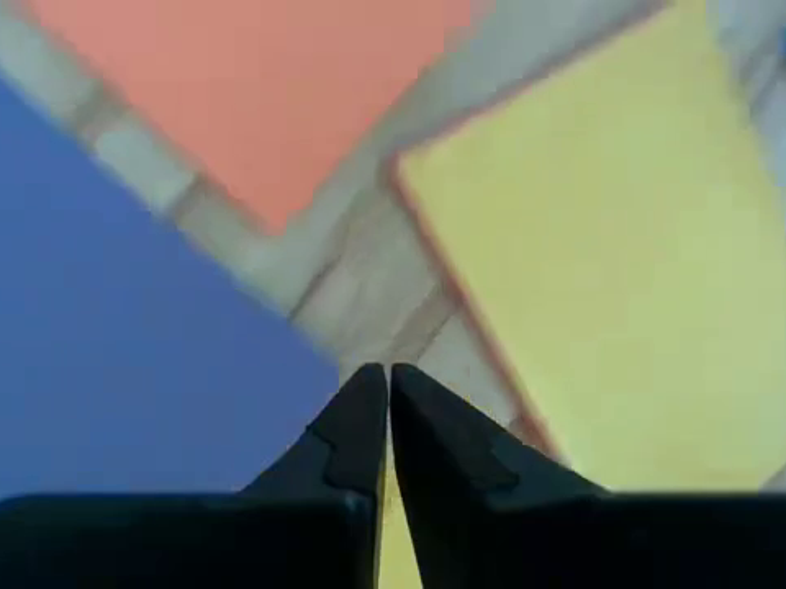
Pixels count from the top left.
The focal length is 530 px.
Along the approach direction, how far is the purple sheet @ 10,311 past the fingertips?
12.1cm

Estimate how far the purple sheet @ 10,311 sits to the left or right of the gripper tips.
Left by 15.8cm

